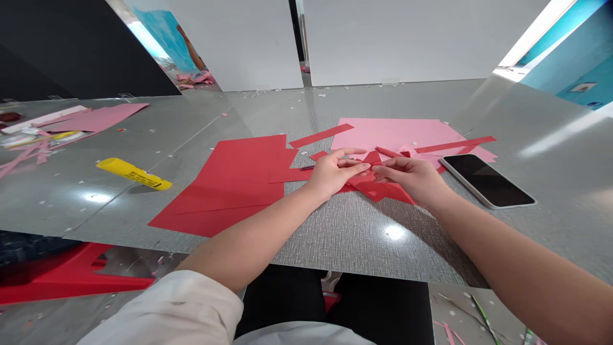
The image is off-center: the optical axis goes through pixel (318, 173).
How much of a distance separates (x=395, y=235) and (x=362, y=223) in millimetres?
52

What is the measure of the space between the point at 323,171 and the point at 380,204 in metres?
0.141

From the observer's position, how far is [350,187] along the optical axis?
299 mm

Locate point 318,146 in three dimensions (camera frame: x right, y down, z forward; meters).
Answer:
(0.001, -0.097, 0.408)

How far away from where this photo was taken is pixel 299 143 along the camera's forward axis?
16.80 inches

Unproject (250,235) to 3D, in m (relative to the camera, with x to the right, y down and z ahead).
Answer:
(-0.082, 0.100, 0.182)

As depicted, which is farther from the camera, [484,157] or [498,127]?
[498,127]

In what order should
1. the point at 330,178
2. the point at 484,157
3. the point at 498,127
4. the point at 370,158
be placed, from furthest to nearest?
the point at 498,127 → the point at 484,157 → the point at 370,158 → the point at 330,178

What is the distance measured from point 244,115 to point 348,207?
1.953ft

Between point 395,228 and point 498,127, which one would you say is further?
point 498,127

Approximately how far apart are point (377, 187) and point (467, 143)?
0.994 ft

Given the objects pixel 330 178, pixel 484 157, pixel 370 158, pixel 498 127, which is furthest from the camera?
pixel 498 127

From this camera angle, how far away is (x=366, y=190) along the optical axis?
0.293 metres

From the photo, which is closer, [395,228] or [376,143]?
[395,228]

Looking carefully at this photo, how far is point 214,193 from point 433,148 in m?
0.515

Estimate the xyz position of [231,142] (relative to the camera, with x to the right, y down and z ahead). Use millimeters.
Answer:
(-257, -123, 447)

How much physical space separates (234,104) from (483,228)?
903 millimetres

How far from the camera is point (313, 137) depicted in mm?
440

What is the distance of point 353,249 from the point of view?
0.223m

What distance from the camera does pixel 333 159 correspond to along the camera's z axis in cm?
23.0

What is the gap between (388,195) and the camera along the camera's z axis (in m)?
0.282

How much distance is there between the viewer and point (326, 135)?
17.44 inches

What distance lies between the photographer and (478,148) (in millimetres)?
358
